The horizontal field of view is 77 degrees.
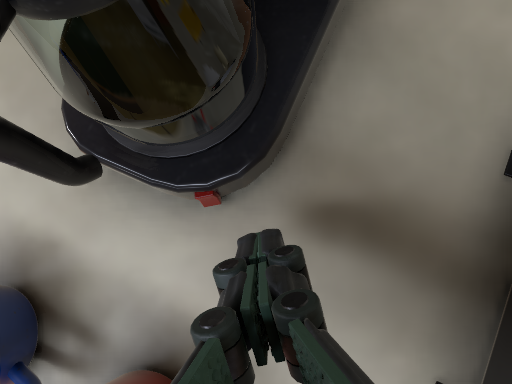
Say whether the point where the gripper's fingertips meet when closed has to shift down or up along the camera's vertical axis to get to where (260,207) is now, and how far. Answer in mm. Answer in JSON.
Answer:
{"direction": "up", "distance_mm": 26}

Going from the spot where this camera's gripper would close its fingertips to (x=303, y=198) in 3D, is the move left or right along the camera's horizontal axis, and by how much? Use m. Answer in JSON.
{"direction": "right", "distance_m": 0.032}

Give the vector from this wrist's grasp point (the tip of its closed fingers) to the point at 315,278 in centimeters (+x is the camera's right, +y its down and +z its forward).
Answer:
(3.8, 2.4, 6.4)

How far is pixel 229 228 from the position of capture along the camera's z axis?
0.25 metres

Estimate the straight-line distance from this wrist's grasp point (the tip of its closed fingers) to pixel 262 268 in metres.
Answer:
0.03

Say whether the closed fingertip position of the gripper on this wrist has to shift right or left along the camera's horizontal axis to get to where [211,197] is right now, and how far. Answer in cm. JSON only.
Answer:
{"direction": "left", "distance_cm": 3.6}

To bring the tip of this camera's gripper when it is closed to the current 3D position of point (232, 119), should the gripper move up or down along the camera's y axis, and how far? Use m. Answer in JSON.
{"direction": "up", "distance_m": 0.088}

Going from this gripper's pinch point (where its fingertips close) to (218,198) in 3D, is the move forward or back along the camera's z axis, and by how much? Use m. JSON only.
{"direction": "forward", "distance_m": 0.071}

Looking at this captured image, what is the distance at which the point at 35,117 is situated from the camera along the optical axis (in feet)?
0.97

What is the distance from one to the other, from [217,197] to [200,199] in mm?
13

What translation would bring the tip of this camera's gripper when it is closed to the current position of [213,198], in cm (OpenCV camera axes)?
(-3.5, -3.3, 6.9)

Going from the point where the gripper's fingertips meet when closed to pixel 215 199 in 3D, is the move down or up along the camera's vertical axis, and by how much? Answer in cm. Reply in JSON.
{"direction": "up", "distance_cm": 3.2}

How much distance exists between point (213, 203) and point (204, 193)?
18mm

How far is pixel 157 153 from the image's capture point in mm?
226

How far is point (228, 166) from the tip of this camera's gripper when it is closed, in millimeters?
80

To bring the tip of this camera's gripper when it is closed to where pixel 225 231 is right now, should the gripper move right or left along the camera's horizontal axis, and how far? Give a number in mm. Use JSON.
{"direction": "left", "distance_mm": 27}

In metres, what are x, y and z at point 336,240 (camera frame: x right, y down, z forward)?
(0.058, 0.035, 0.234)

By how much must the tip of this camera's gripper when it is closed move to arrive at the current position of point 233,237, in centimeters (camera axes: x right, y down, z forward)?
(-2.1, -0.3, 7.9)

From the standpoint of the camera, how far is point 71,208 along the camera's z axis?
0.885 ft

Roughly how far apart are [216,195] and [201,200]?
12 millimetres
